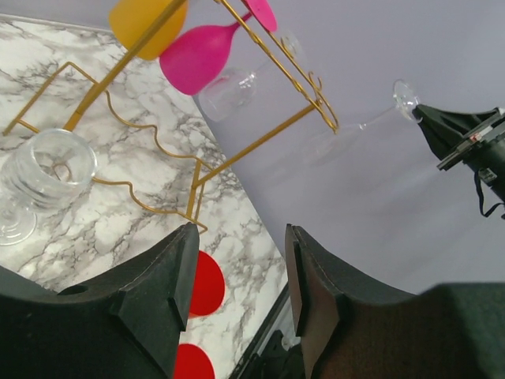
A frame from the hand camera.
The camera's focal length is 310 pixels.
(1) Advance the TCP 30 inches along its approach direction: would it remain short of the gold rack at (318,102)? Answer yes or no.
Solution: No
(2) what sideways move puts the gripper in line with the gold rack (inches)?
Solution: Right by 4.0 inches
